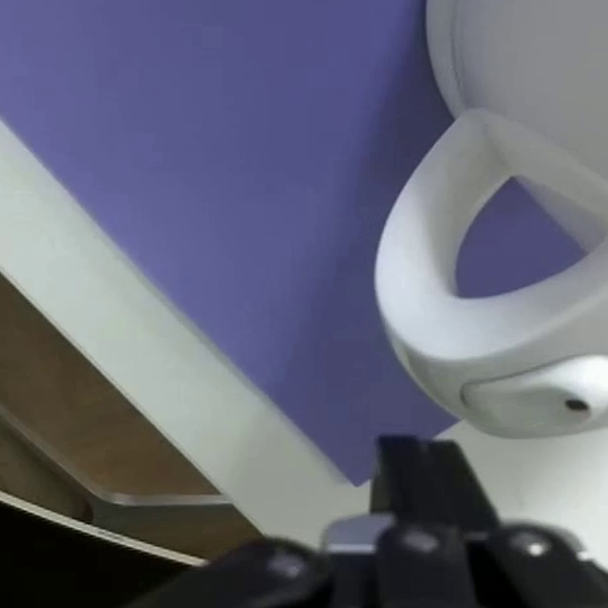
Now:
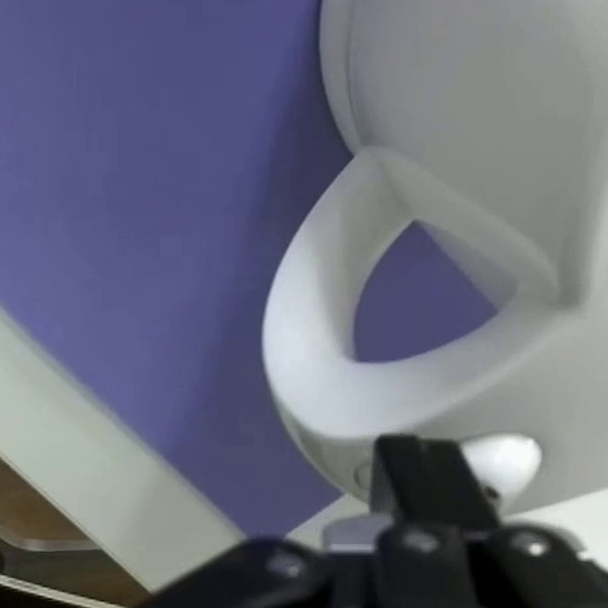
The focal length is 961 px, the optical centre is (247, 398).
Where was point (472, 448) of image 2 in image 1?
[563, 369]
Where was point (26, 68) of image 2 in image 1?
[160, 40]
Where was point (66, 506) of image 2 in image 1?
[178, 441]
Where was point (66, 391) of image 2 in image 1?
[182, 335]
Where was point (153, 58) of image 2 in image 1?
[274, 29]
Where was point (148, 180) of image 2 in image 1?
[265, 141]
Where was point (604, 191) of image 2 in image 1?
out of view
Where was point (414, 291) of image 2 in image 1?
[507, 246]
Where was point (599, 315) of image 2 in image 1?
out of view
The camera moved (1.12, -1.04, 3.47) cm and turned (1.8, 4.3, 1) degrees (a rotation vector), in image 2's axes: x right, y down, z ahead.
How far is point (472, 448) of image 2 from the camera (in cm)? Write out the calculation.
Match in image 1: (563, 369)
Lens distortion: small
Without the rotation = (563, 369) rotated by (-1.8, -4.3, -1) degrees = (484, 395)
Disparity in y = 395 - 448 = -53 px
Pixels from centre = 395 - 398 = -3 px
Depth = (focal length × move down - pixels from centre × move ahead) / disparity = (961 × (-1.04) - (-3) × 3.47) / (-53) = (-999.44 - (-10.41)) / (-53) = -989.03 / (-53) = 18.7 cm
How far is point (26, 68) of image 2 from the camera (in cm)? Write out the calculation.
Match in image 1: (160, 40)
Lens distortion: small
Without the rotation = (160, 40) rotated by (-1.8, -4.3, -1) degrees = (82, 73)
Disparity in x = 82 - 26 = 56 px
Pixels from centre = 82 - 247 = -165 px
Depth = (focal length × move right - pixels from centre × move ahead) / disparity = (961 × 1.12 - (-165) × 3.47) / 56 = (1076.32 - (-572.55)) / 56 = 1648.87 / 56 = 29.4 cm
